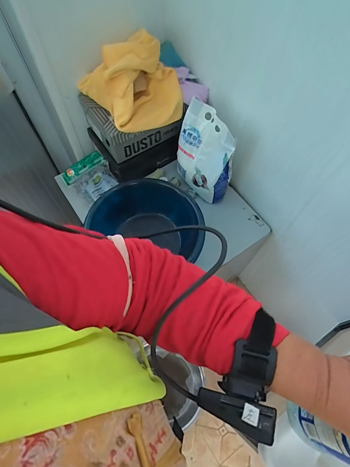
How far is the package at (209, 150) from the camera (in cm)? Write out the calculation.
Endpoints: (212, 107), (198, 196)
Actual size ~ 27.5 cm
Size in the image = sqrt((212 - 198)**2 + (196 - 107)**2) = 90 px
Focal length ~ 270 px
Distance = focal length * actual size / size in the image = 270 * 27.5 / 90 = 82.5 cm
